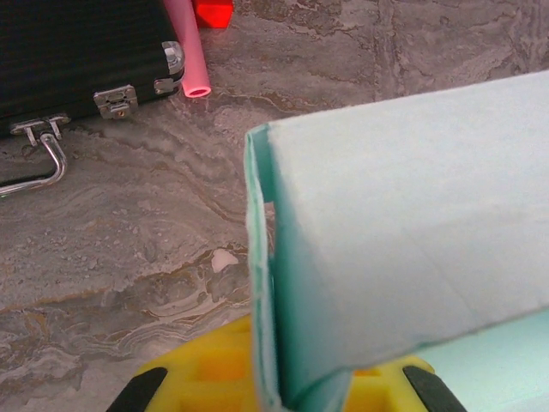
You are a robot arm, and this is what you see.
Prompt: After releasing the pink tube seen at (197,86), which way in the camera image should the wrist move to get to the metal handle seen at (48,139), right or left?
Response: left

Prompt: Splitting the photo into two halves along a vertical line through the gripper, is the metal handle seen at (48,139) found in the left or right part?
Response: left

